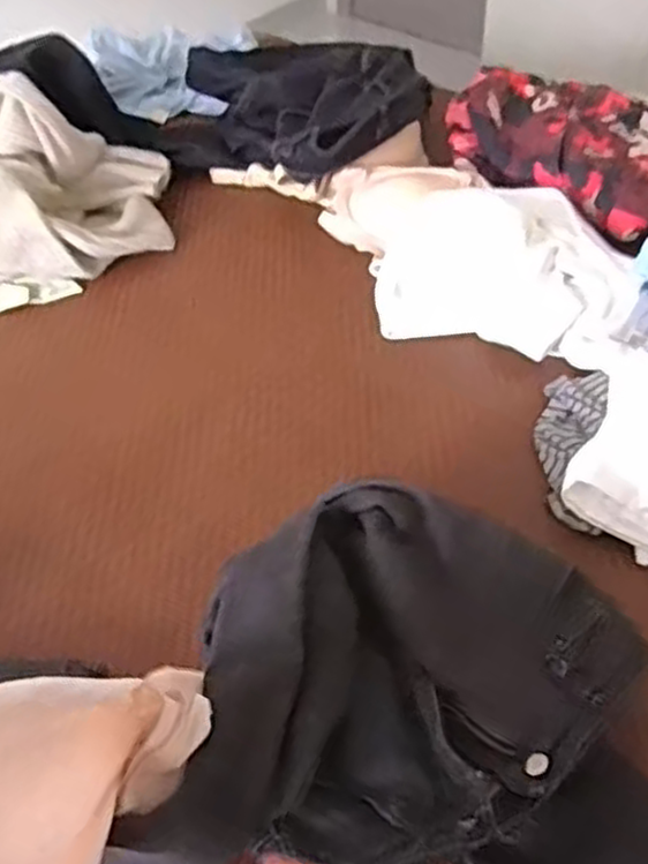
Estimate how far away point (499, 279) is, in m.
0.96
